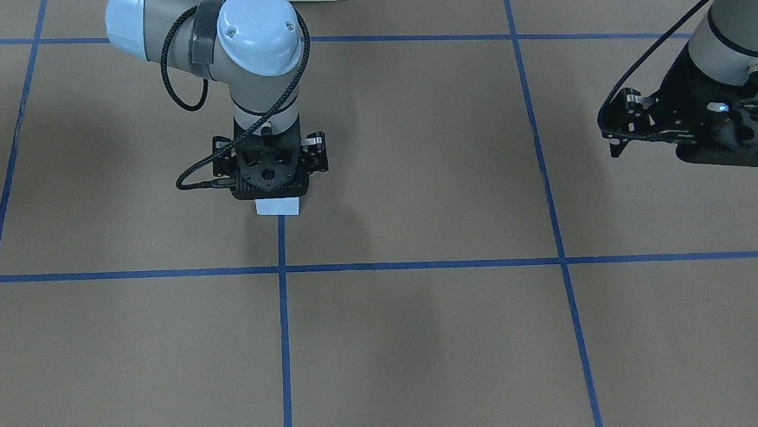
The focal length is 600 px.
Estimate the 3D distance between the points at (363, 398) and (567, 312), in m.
0.31
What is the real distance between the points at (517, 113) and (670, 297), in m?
0.35
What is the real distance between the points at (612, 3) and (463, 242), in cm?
55.5
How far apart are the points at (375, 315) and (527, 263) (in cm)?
23.4
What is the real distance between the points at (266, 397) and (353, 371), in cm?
11.7
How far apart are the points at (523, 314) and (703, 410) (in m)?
0.26
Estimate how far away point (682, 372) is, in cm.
80.2
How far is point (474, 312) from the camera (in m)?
0.82
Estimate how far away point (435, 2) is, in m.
1.05
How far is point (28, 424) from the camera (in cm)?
73.4
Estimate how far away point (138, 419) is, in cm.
74.8
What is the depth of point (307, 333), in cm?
80.0
